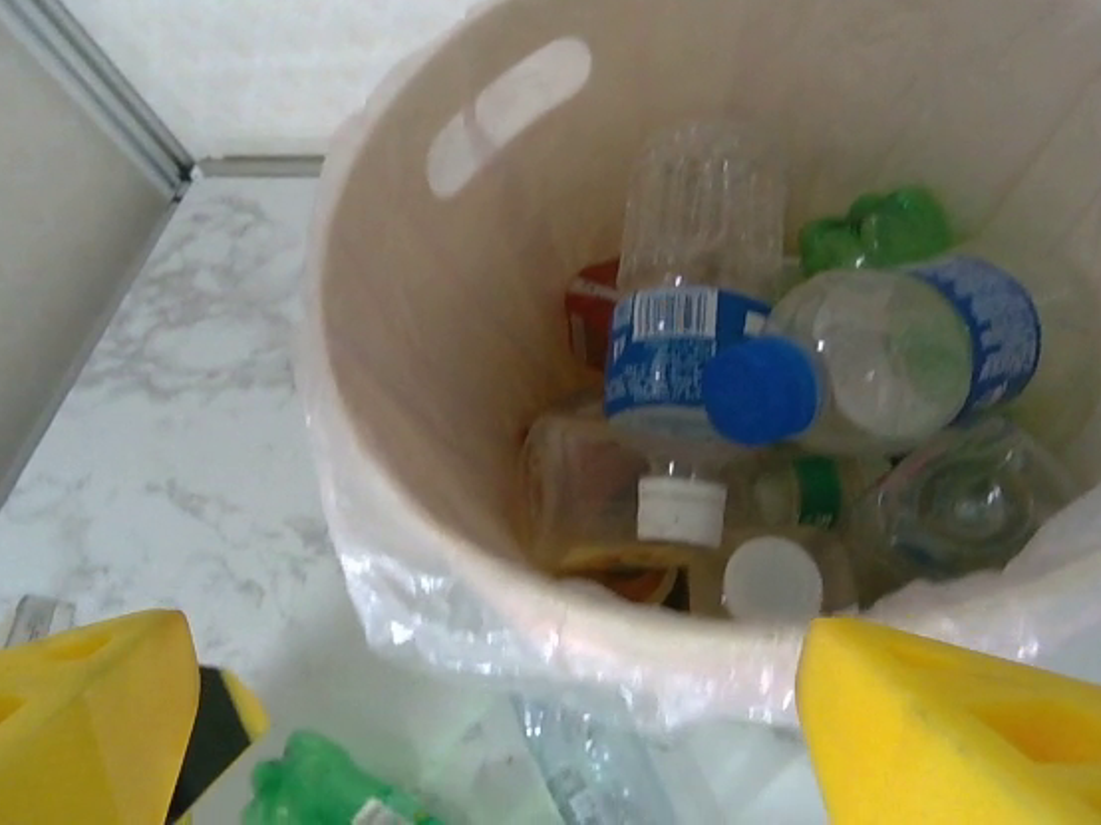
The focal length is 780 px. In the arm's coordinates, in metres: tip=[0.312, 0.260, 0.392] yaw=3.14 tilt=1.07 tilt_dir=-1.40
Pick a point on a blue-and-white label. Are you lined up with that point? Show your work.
Blue-and-white label: pixel (990, 299)
Where the gripper would land, going straight down: below the picture
Offset right in the picture ≈ 0.121 m
Offset up in the picture ≈ 0.135 m
Picture right, in the arm's axes = (cos(yaw), sin(yaw)) = (cos(3.14), sin(3.14)) = (-1.000, 0.002)
Picture up, in the arm's axes = (-sin(yaw), cos(yaw)) = (-0.002, -1.000)
Move = offset right × picture right + offset up × picture up = 0.121 × (-1.000, 0.002) + 0.135 × (-0.002, -1.000) = (-0.121, -0.135) m
New position = tip + move = (0.312, 0.260) + (-0.121, -0.135) = (0.191, 0.125) m
Distance to move = √((-0.121)² + (-0.135)²) = 0.181 m
Lined up (within 0.02 m)? 0.181 ≥ 0.02, so no
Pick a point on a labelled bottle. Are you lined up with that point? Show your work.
Labelled bottle: pixel (875, 358)
Where the gripper would land, going straight down: below the picture
Offset right in the picture ≈ 0.080 m
Offset up in the picture ≈ 0.113 m
Picture right, in the arm's axes = (cos(yaw), sin(yaw)) = (cos(3.14), sin(3.14)) = (-1.000, 0.002)
Picture up, in the arm's axes = (-sin(yaw), cos(yaw)) = (-0.002, -1.000)
Move = offset right × picture right + offset up × picture up = 0.080 × (-1.000, 0.002) + 0.113 × (-0.002, -1.000) = (-0.080, -0.113) m
New position = tip + move = (0.312, 0.260) + (-0.080, -0.113) = (0.232, 0.147) m
Distance to move = √((-0.080)² + (-0.113)²) = 0.138 m
Lined up (within 0.02 m)? 0.138 ≥ 0.02, so no
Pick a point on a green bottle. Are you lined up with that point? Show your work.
Green bottle: pixel (901, 227)
Where the gripper would land, going straight down: below the picture
Offset right in the picture ≈ 0.118 m
Offset up in the picture ≈ 0.208 m
Picture right, in the arm's axes = (cos(yaw), sin(yaw)) = (cos(3.14), sin(3.14)) = (-1.000, 0.002)
Picture up, in the arm's axes = (-sin(yaw), cos(yaw)) = (-0.002, -1.000)
Move = offset right × picture right + offset up × picture up = 0.118 × (-1.000, 0.002) + 0.208 × (-0.002, -1.000) = (-0.118, -0.208) m
New position = tip + move = (0.312, 0.260) + (-0.118, -0.208) = (0.194, 0.052) m
Distance to move = √((-0.118)² + (-0.208)²) = 0.239 m
Lined up (within 0.02 m)? 0.239 ≥ 0.02, so no
